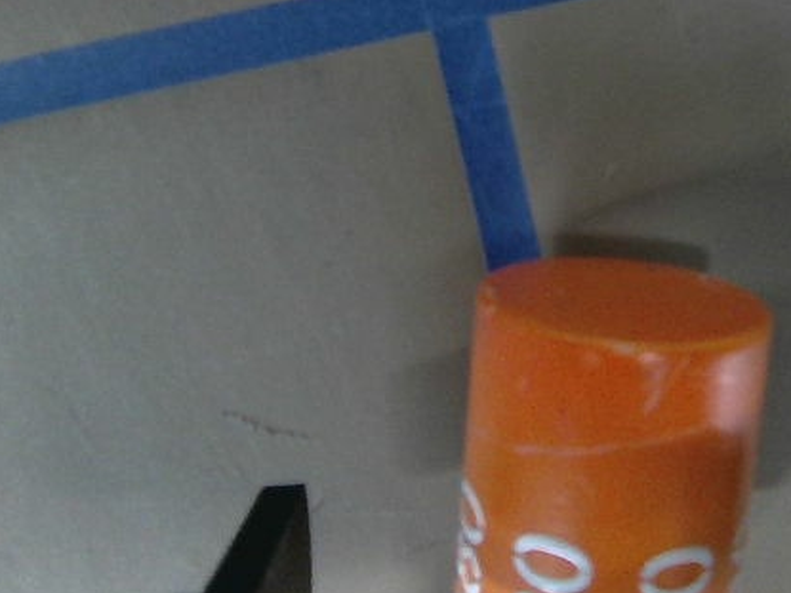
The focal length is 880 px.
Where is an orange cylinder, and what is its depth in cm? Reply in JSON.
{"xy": [618, 382], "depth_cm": 11.9}
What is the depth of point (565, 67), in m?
0.16
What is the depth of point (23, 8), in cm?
14.9
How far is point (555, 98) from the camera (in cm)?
15.6
